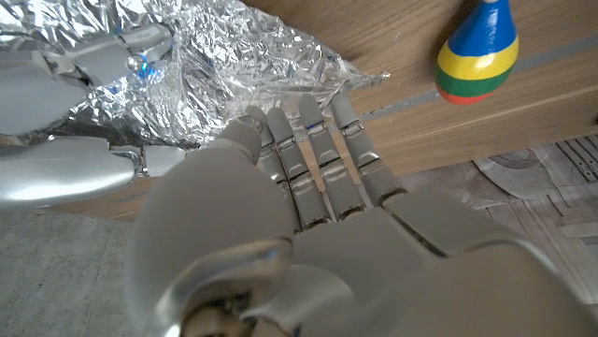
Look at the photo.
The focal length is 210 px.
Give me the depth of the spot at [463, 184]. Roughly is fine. 17 inches.
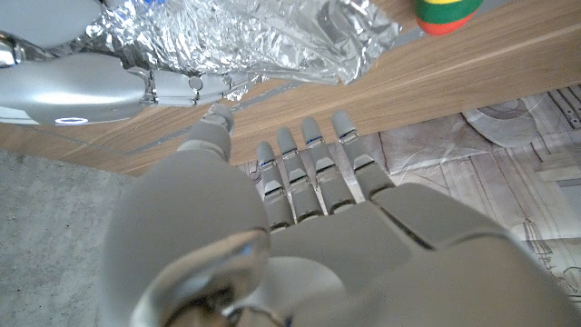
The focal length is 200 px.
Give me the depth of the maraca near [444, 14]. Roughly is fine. 7 inches.
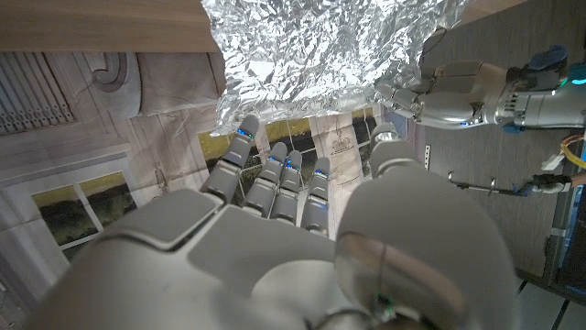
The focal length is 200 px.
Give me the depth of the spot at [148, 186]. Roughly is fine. 21 inches.
